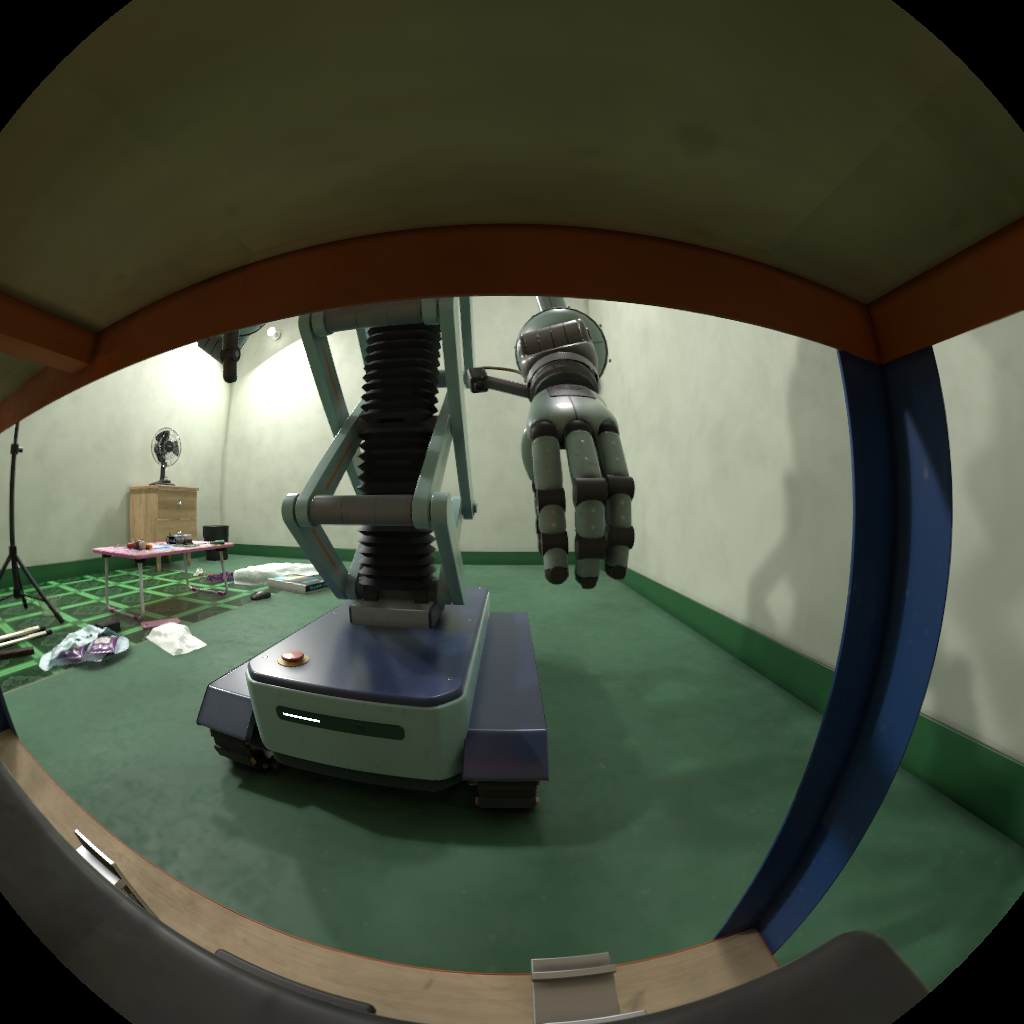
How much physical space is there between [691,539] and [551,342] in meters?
1.108

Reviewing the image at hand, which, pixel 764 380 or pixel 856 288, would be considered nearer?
pixel 856 288

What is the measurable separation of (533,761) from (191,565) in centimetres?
288.3

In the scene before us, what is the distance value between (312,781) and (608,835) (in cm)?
42.8

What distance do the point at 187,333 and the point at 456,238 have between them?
12.6 centimetres

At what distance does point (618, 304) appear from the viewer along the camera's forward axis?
1991 millimetres

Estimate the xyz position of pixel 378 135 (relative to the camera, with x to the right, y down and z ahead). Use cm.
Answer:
(-3.8, -10.7, 6.7)

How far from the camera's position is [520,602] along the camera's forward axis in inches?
65.44

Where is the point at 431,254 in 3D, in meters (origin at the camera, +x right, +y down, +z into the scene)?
(-0.029, -0.093, 0.116)

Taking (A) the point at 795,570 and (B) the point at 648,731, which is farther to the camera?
(A) the point at 795,570

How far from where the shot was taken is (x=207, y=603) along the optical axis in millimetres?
1264

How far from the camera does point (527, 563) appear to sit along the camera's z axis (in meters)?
2.804

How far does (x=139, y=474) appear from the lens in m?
1.789

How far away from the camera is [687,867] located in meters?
0.273

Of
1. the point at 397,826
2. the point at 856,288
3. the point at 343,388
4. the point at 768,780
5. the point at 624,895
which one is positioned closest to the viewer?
the point at 856,288

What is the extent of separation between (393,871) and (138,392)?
311.3 centimetres

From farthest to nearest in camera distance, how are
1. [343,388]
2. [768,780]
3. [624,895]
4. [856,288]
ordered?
1. [343,388]
2. [768,780]
3. [624,895]
4. [856,288]

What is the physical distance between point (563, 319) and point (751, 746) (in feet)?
2.400

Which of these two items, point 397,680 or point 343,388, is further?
point 343,388

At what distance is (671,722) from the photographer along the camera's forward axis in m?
0.622

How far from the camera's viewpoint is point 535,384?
31.2cm

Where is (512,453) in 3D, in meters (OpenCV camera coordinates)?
(0.004, -0.431, 2.806)

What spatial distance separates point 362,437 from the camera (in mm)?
664
